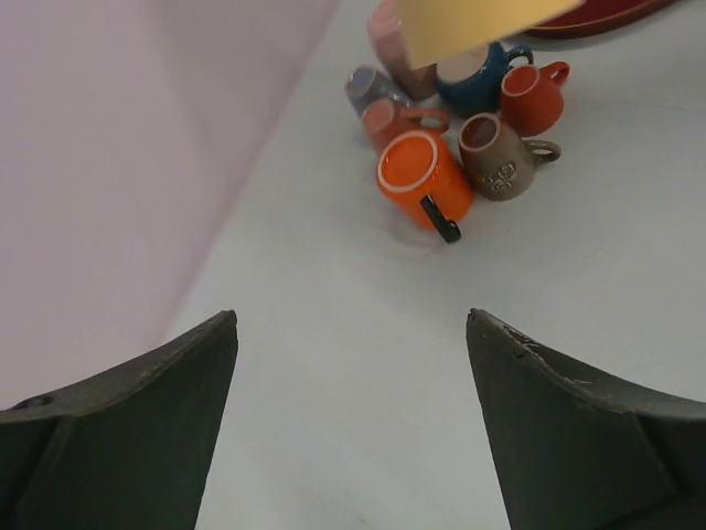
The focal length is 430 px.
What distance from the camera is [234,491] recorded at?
0.56m

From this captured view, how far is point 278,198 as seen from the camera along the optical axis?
67.8cm

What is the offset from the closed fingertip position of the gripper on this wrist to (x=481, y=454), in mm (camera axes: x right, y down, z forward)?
(119, 156, 252)

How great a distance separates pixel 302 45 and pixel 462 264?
0.51m

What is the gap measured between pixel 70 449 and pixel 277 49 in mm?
756

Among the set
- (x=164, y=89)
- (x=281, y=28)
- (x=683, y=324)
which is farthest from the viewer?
(x=281, y=28)

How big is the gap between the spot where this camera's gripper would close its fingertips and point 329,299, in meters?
0.41

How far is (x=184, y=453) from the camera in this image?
0.10 meters

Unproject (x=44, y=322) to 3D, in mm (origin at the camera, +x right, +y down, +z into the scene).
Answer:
(-436, 76, 597)

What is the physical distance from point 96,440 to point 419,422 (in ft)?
1.35

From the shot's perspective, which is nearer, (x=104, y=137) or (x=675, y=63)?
(x=675, y=63)

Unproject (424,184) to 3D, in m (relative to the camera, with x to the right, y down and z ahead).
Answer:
(0.067, -0.083, 0.428)

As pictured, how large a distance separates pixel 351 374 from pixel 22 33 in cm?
53.8

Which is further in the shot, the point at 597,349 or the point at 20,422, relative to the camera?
the point at 597,349

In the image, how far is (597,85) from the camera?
1.447 feet

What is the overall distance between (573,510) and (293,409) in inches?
19.40

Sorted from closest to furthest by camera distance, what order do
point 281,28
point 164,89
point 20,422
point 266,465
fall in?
point 20,422 → point 266,465 → point 164,89 → point 281,28

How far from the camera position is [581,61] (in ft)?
1.51

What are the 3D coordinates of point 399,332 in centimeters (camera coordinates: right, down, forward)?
(4.9, 7.3, 48.8)

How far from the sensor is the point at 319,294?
57.3 centimetres

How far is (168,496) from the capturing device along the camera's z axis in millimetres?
96

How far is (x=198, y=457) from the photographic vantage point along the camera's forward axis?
114 millimetres

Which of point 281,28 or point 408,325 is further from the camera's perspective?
point 281,28

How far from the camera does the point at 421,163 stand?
17.15 inches

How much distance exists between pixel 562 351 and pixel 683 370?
89mm

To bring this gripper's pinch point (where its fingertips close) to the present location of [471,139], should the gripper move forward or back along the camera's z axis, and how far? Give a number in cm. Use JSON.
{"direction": "forward", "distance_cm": 26.1}

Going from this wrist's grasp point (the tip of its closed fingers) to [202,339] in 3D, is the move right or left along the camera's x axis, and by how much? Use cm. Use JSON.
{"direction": "left", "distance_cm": 4.0}
